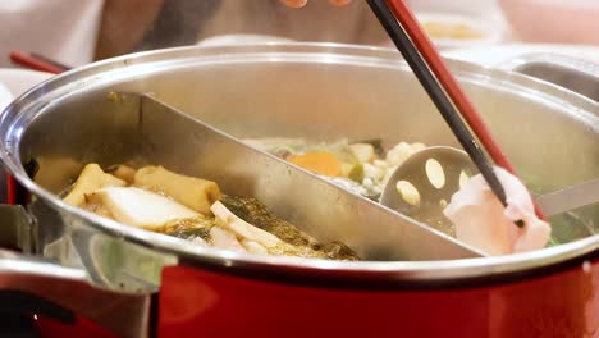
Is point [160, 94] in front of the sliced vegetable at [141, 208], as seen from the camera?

No.

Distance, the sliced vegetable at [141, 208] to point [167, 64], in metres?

0.153 metres.

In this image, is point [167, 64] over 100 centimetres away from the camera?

No.

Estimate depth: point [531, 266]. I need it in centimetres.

47.9 centimetres.

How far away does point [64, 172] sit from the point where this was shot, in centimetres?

69.8 centimetres.

